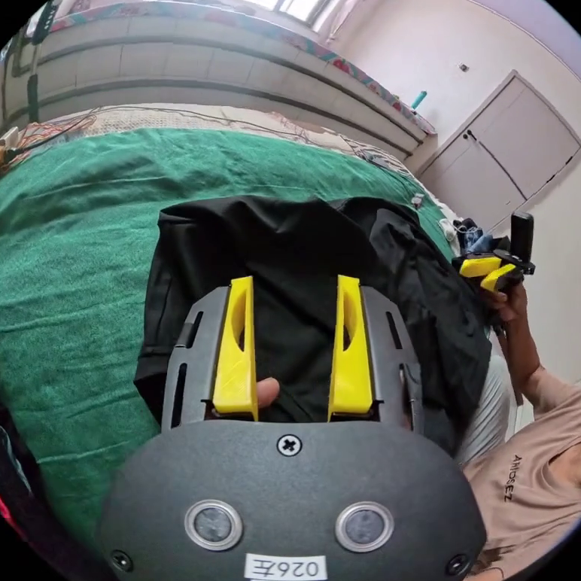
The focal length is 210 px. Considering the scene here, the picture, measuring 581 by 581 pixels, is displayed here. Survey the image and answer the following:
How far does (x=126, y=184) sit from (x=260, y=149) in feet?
0.919

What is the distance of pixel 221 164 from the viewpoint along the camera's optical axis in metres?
0.333

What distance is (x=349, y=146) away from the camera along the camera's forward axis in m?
0.721

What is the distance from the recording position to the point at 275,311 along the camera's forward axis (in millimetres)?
246

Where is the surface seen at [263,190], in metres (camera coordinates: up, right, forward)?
(0.184, -0.052, 0.363)

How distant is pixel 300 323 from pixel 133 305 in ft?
0.626

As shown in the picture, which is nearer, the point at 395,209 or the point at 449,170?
the point at 395,209

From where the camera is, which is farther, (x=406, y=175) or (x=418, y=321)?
(x=406, y=175)

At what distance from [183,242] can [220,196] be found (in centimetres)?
14.7

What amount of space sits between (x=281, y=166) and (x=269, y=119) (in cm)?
33.4

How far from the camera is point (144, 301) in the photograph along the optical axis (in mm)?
198

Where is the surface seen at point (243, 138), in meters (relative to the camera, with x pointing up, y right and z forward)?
(0.333, -0.106, 0.389)

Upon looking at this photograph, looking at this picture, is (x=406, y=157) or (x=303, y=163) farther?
(x=406, y=157)

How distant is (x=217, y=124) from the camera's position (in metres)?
0.418

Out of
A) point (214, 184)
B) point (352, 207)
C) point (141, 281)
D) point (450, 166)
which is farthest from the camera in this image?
point (450, 166)

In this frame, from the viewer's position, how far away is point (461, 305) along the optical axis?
48.8 cm

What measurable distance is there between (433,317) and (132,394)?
51.8cm

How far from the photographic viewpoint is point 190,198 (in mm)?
292

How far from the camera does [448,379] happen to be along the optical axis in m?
0.351

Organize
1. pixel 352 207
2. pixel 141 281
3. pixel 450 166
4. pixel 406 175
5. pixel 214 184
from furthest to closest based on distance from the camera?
1. pixel 450 166
2. pixel 406 175
3. pixel 352 207
4. pixel 214 184
5. pixel 141 281

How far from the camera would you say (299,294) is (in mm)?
256

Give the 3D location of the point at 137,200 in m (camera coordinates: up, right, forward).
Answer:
(0.130, -0.227, 0.247)

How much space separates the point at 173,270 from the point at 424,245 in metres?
0.602
